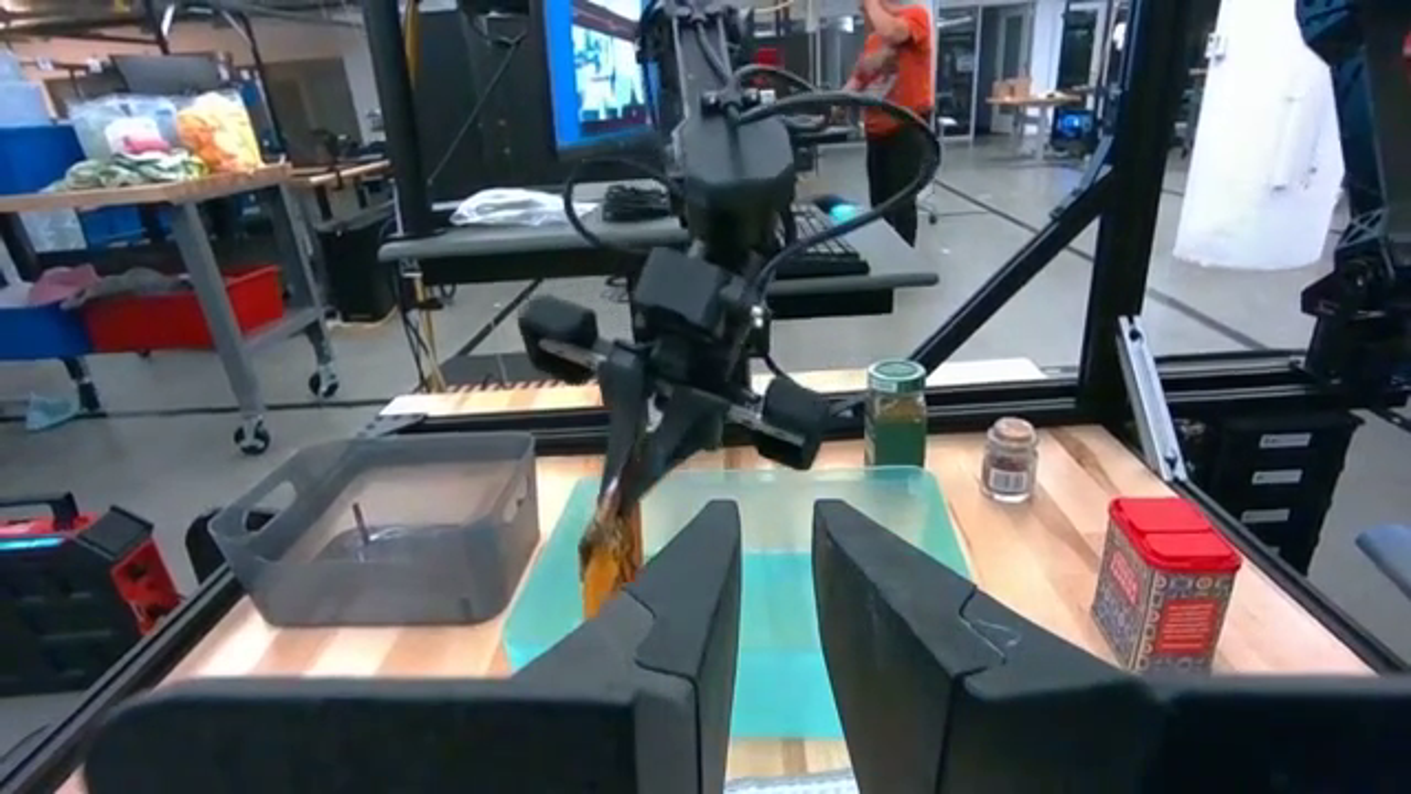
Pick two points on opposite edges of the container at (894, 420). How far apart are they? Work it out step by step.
Actual span ≈ 4.6 cm
Edge pixels: (865, 412), (924, 412)
Apparent span = 924 - 865 = 59 px
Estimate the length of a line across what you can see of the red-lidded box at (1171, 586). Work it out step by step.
Actual span ≈ 7.2 cm
Edge pixels: (1098, 574), (1228, 596)
Apparent span = sqrt((1228 - 1098)^2 + (596 - 574)^2) = 132 px
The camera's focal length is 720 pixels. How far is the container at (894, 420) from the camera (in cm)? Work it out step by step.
Depth = focal length * actual span / apparent span = 720 * 4.6 / 59 = 56.1 cm
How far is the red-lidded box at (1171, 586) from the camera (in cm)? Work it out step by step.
Depth = focal length * actual span / apparent span = 720 * 7.2 / 132 = 39.3 cm
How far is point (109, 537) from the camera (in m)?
1.542
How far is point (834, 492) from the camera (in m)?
0.525
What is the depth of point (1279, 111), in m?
3.429
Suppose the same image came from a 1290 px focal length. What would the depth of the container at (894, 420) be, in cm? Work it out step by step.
Depth = focal length * actual span / apparent span = 1290 * 4.6 / 59 = 100.6 cm
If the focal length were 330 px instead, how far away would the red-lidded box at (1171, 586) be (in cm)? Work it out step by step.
Depth = focal length * actual span / apparent span = 330 * 7.2 / 132 = 18.0 cm
